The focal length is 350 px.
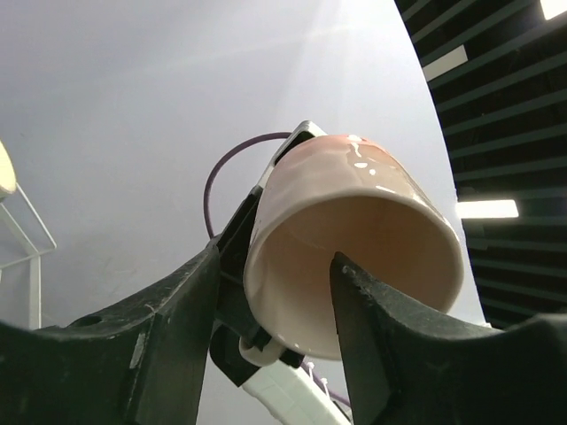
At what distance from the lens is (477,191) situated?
2348 mm

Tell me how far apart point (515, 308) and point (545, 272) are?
425mm

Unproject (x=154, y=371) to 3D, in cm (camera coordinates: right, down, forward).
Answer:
(-2.7, 3.4, 7.6)

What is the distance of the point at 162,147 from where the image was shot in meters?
0.63

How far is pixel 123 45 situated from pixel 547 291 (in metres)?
2.63

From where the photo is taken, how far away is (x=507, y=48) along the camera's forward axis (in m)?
1.83

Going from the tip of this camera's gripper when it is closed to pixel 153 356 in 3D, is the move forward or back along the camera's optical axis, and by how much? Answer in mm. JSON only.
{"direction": "back", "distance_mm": 74}

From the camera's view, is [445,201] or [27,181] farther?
[445,201]

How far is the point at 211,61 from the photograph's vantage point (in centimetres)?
66.4

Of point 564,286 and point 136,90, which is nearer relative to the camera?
point 136,90

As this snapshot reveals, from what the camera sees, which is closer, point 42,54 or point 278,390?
point 278,390

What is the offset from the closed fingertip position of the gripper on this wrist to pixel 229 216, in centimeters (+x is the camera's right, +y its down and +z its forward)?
(-8.9, -1.6, 51.0)

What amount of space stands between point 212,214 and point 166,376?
0.58m

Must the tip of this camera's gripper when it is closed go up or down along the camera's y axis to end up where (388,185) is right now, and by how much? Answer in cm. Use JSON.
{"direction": "up", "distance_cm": 2.9}

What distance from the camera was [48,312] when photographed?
569 mm

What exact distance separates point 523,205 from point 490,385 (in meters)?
2.52

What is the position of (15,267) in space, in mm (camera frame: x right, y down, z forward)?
(-422, 86, 554)

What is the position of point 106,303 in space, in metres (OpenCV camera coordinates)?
(-0.294, 0.153, 0.596)

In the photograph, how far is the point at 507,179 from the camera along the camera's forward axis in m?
2.12

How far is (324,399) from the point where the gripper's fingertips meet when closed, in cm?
32.0

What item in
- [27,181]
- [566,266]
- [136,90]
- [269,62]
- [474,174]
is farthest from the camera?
[474,174]

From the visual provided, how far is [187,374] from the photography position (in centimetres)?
10.2

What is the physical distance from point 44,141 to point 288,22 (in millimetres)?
513

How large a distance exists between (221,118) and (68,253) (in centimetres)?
36.0

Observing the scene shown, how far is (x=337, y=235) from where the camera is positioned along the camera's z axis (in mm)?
199

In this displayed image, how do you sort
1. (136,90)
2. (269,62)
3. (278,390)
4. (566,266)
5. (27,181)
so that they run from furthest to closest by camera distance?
(566,266)
(269,62)
(136,90)
(27,181)
(278,390)

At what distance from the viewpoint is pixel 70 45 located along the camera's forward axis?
23.43 inches
